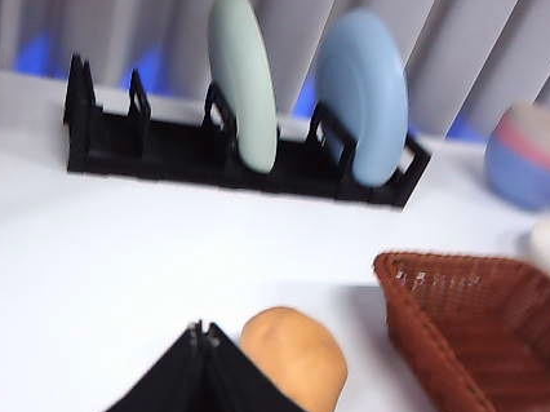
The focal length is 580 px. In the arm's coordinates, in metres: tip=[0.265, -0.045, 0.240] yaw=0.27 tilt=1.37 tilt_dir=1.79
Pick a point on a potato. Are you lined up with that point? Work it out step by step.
Potato: at (297, 357)
Spot straight below the gripper: below the image
Gap right in the image ≈ 0.100 m
Gap up in the image ≈ 0.164 m
Image right, in the arm's axes = (cos(yaw), sin(yaw)) = (cos(0.27), sin(0.27)) = (0.964, 0.267)
Image up, in the arm's axes = (-sin(yaw), cos(yaw)) = (-0.267, 0.964)
Move = gap right * image right + gap up * image up = 0.100 * (0.964, 0.267) + 0.164 * (-0.267, 0.964) = (0.053, 0.185) m
New position = tip + move = (0.265, -0.045) + (0.053, 0.185) = (0.318, 0.140) m
Distance to move = sqrt(0.053^2 + 0.185^2) = 0.192 m
Lined up (within 0.02 m)? 0.192 >= 0.02, so no
